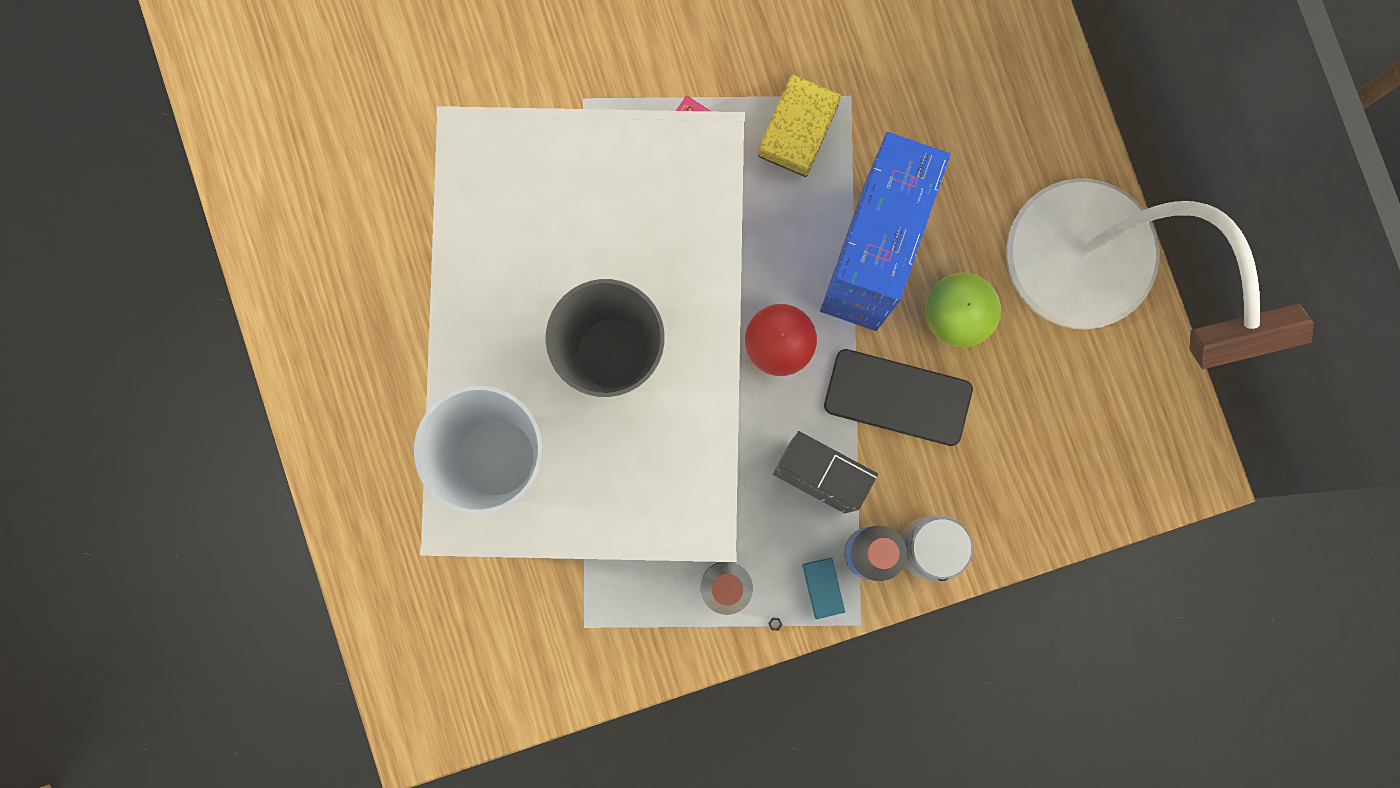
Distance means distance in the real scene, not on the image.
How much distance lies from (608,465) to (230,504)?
1.41 m

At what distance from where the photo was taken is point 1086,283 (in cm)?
171.0

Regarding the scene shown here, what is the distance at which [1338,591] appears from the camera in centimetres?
245.9

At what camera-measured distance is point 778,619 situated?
66.44 inches

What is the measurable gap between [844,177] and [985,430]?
30.8 cm

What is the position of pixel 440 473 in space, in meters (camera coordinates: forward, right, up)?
(1.169, -0.186, -0.057)

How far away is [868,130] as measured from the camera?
174.5cm

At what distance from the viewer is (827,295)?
1.61 metres

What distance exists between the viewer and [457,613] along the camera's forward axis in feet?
5.57

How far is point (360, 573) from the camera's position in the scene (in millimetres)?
1702

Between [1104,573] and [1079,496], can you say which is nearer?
[1079,496]

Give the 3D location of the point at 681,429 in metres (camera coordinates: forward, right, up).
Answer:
(1.230, -0.014, -0.027)

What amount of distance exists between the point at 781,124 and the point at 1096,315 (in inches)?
15.21

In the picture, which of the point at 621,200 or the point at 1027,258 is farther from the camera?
the point at 1027,258

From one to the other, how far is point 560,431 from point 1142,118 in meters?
0.92

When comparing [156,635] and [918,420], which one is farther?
[156,635]

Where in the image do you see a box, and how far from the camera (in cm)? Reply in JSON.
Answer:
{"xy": [825, 473], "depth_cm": 154.1}

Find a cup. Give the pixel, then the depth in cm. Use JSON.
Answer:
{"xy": [478, 449], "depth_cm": 122.5}

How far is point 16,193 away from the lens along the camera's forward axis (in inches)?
99.47
